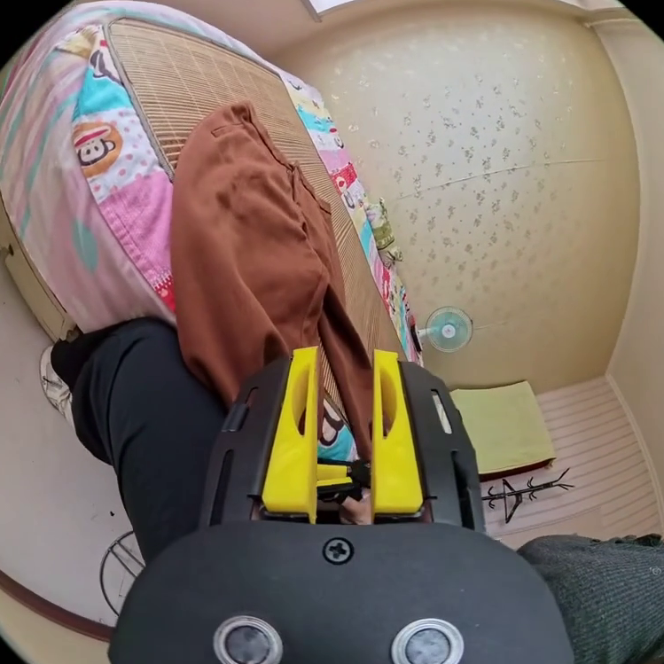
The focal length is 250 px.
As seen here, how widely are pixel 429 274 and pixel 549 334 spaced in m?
1.548

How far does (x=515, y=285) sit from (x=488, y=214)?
711 millimetres

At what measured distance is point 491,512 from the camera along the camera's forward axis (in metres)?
1.735

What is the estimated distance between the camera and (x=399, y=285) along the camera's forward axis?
2.003 m

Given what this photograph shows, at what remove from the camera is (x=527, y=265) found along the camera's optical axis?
68.54 inches

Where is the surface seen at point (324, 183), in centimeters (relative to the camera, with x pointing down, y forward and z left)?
(-60.7, 93.5, 3.6)

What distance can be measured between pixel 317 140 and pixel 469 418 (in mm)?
2769

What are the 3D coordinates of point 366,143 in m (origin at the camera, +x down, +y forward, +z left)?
(-1.366, 1.514, -0.222)

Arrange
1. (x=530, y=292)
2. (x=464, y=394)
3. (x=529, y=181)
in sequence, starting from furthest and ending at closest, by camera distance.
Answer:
(x=464, y=394) > (x=530, y=292) > (x=529, y=181)

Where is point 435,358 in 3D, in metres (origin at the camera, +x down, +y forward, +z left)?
(0.272, 2.500, -1.100)

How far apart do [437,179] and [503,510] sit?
3029mm

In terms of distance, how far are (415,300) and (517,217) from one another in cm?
114.7

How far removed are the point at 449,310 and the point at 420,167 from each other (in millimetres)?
1144

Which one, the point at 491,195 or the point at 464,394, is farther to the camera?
the point at 464,394

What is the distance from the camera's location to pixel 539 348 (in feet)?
7.086

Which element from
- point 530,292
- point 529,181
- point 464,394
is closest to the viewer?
point 529,181

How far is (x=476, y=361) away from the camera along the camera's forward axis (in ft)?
7.939

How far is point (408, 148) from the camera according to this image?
1479 mm

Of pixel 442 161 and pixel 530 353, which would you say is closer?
pixel 442 161

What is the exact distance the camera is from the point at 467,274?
1926 mm

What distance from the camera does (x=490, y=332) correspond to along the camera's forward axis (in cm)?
218.2

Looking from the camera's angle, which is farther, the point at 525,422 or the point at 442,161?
the point at 525,422

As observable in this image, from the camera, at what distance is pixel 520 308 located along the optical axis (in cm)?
196.3
